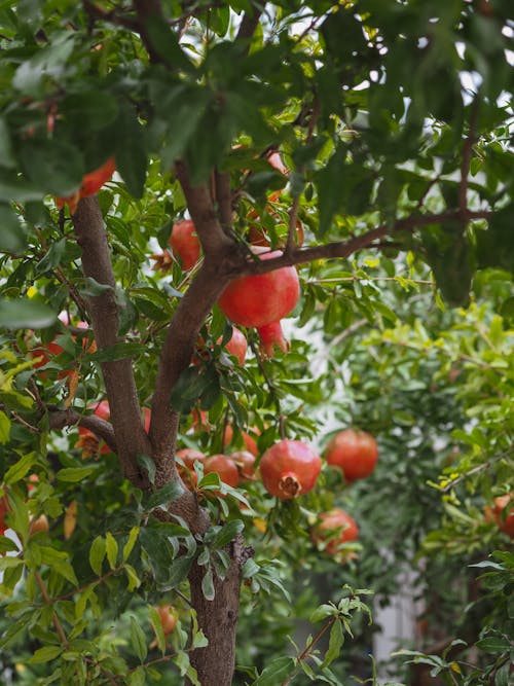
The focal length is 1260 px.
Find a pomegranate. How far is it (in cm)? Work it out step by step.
Location: (262, 300)
Opposite edges: (266, 354), (277, 250)
Size in pixels = √((277 − 266)² + (354 − 250)²) = 105 px
Physical size ≈ 10.3 cm
Distance = focal length × physical size / size in pixels = 1260 × 10.3 / 105 = 123.6 cm
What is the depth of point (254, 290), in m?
1.230
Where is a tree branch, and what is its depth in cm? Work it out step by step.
Location: (108, 338)
Opposite edges: (83, 199), (141, 486)
Size in pixels = √((141 − 83)² + (486 − 199)²) = 293 px
Physical size ≈ 31.2 cm
Distance = focal length × physical size / size in pixels = 1260 × 31.2 / 293 = 134.2 cm
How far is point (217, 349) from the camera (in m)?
1.387
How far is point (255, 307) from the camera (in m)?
1.232
